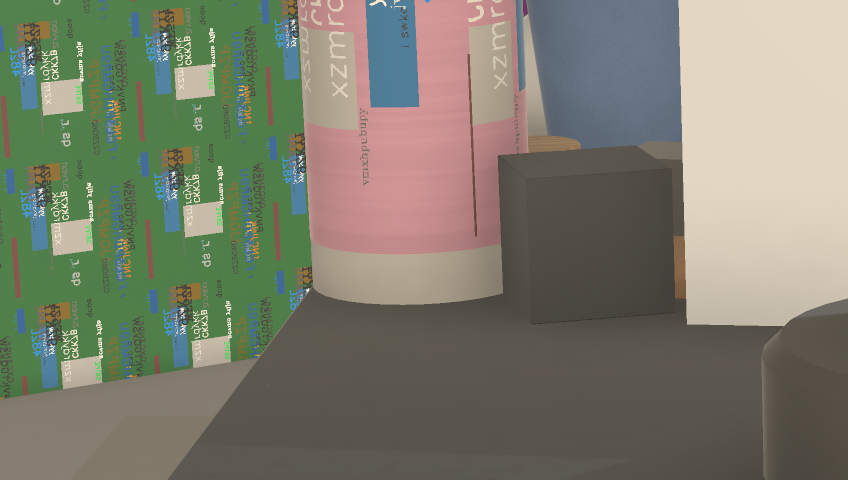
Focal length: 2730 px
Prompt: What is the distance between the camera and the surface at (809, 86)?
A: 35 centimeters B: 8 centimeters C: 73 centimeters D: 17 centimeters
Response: C

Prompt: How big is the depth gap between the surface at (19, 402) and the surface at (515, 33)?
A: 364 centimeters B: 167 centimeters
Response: A

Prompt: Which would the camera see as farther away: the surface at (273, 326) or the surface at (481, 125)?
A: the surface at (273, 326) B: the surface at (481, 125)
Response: A

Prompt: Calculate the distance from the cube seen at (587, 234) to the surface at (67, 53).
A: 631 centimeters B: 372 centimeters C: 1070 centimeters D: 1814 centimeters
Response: B

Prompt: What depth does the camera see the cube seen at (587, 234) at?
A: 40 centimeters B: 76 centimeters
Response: B

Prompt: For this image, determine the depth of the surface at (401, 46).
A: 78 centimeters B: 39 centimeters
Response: A

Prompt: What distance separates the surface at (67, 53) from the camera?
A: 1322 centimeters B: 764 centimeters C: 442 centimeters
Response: C

